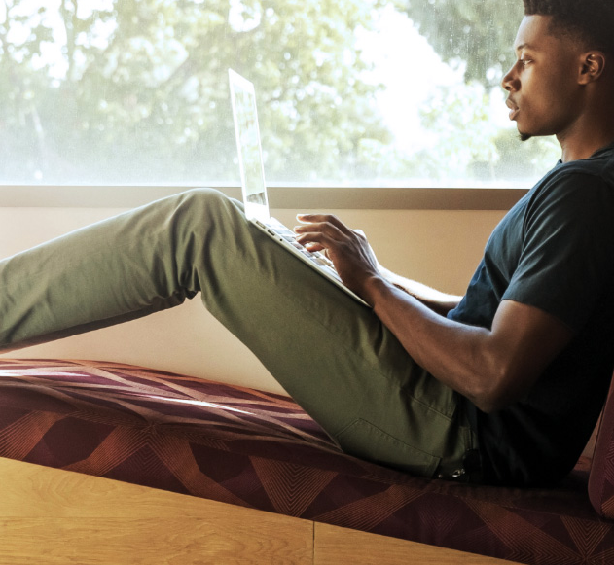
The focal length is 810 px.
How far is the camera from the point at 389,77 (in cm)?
201

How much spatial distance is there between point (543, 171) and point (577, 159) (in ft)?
3.14

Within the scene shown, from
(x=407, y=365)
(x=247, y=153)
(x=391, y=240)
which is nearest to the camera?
(x=407, y=365)

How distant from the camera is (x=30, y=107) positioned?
77.3 inches

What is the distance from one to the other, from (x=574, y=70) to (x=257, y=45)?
3.20ft

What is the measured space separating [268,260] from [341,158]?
989mm

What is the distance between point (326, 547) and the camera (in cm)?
96

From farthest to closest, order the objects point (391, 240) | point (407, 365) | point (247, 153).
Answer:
point (391, 240)
point (247, 153)
point (407, 365)

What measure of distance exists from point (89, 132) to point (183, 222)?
99 centimetres

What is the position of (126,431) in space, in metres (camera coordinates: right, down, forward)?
(-0.22, 0.18, 0.97)

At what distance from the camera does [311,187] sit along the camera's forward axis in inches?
75.8

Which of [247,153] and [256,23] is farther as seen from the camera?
[256,23]

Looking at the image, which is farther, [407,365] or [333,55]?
[333,55]

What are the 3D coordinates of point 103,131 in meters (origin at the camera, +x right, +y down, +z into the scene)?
(-0.50, -0.37, 1.97)

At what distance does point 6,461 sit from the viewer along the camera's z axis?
0.94m

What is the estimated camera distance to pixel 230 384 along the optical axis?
187 centimetres

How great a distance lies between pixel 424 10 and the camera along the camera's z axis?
6.58ft

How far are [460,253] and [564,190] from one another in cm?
92

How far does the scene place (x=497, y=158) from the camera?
2.04 metres

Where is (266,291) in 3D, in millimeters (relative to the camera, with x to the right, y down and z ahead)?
(-54, 11, 1065)

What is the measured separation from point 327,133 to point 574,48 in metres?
0.87

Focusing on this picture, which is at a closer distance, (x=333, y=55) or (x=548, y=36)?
(x=548, y=36)

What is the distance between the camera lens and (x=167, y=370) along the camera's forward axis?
74.4 inches
